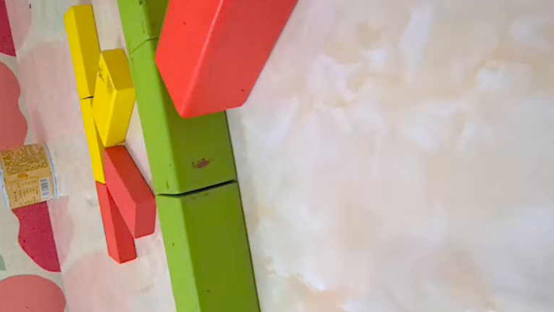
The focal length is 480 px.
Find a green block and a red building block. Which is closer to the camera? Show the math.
Green block: pixel (199, 217), depth: about 20.6 cm
Red building block: pixel (122, 259), depth: about 37.2 cm
Depths: 20.6 < 37.2
Answer: green block
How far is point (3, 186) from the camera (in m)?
0.60
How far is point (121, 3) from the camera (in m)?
0.21
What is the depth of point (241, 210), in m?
0.21
